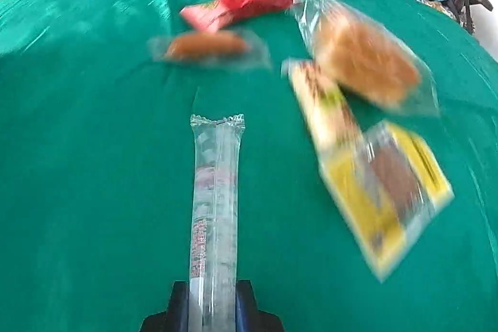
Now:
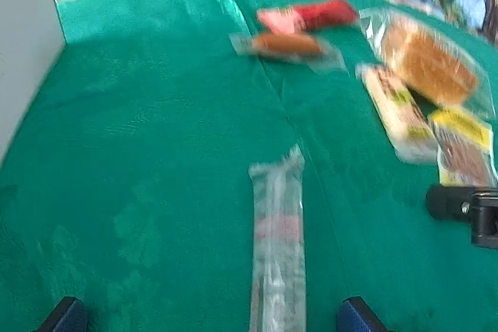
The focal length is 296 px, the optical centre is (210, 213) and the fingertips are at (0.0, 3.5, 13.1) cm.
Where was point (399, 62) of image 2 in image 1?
[329, 58]
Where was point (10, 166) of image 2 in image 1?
out of view
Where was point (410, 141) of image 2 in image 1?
[335, 151]
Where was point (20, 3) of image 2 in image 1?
out of view
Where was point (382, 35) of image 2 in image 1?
[314, 26]
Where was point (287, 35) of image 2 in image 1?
[207, 34]
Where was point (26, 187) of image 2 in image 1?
out of view
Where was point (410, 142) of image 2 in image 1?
[335, 153]
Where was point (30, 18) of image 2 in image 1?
out of view
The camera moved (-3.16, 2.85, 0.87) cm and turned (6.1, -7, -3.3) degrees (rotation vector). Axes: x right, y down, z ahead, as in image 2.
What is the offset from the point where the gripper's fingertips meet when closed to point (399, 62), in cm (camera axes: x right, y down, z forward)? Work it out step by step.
In image 1: (329, 58)
Lens distortion: too large to triangulate
Depth ≈ 16.8 cm
Right of the camera ≈ 14.3 cm
Down from the camera ≈ -11.4 cm
From the fingertips = (right, down, depth) − fingertips = (14.3, -11.4, 16.8) − (0.0, 3.5, 13.1) = (14.3, -14.9, 3.7) cm
Is that point where the fingertips would close? no
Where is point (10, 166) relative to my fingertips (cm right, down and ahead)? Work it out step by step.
In image 1: out of view, so can't triangulate
Depth ≈ 15.4 cm
Right of the camera ≈ -12.6 cm
Down from the camera ≈ -2.9 cm
From the fingertips = (right, down, depth) − fingertips = (-12.6, -2.9, 15.4) − (0.0, 3.5, 13.1) = (-12.6, -6.4, 2.3) cm
Is that point where the fingertips would close? no
